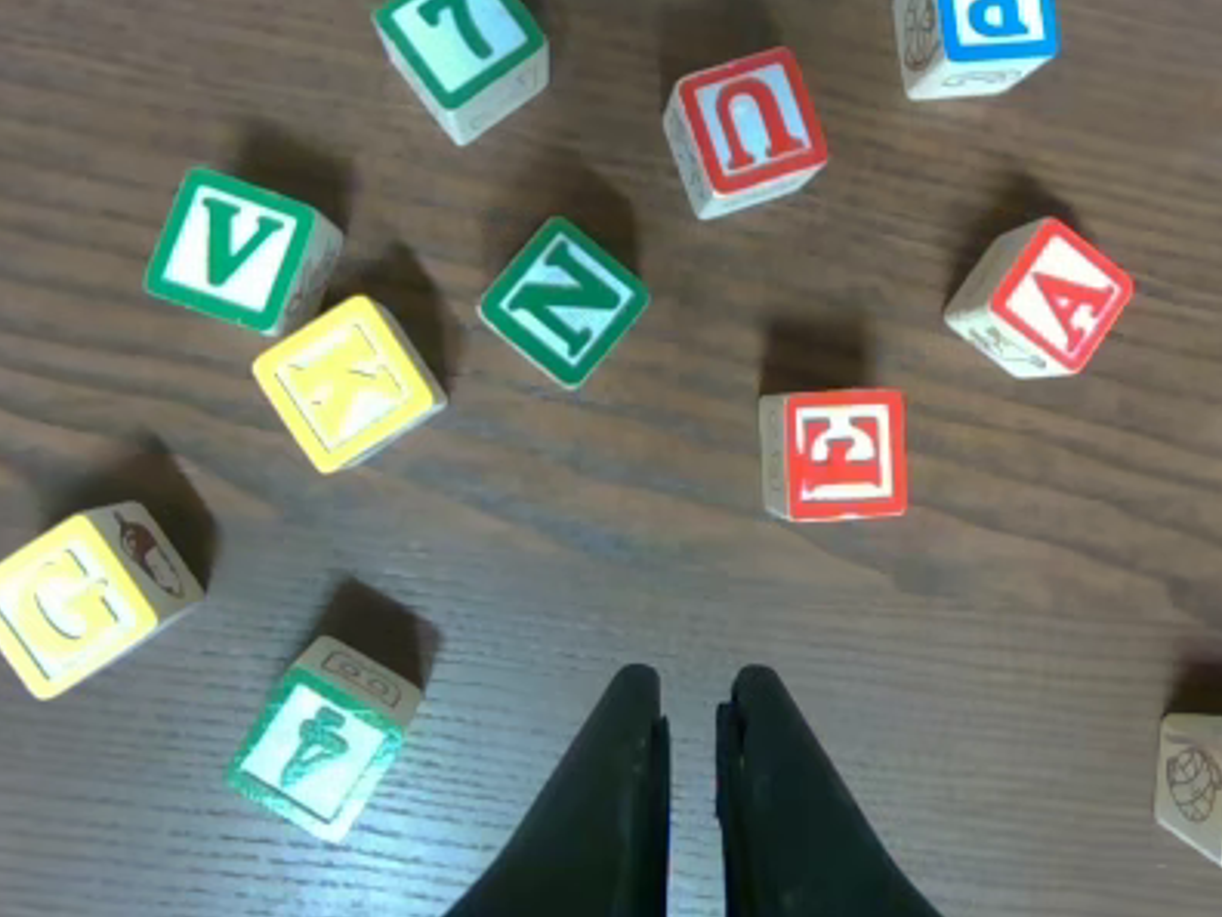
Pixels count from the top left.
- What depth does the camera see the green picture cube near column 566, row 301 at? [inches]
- Close to 9.1 inches.
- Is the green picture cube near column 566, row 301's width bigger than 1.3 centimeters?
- yes
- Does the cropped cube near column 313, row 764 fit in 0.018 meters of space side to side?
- no
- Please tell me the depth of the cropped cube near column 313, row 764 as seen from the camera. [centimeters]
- I'd say 22.0 centimeters.
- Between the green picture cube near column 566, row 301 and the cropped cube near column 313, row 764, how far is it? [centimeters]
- Estimated: 11.7 centimeters.
